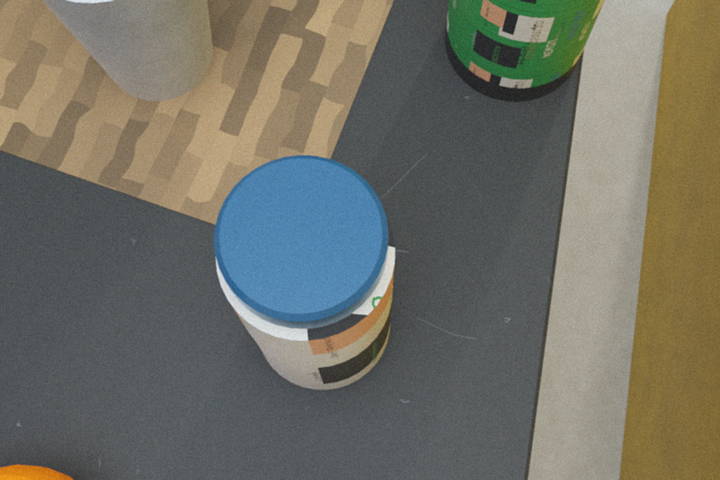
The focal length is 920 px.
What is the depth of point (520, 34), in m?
0.393
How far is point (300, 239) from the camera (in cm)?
29.0
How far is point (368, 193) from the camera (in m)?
0.295
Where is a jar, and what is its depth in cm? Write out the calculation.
Pixel: (308, 268)
Edge pixels: (217, 272), (393, 272)
Span in the image = 393 - 217 = 176 px
Actual span ~ 5.8 cm
Depth = focal length * actual span / span in the image = 920 * 5.8 / 176 = 30.3 cm
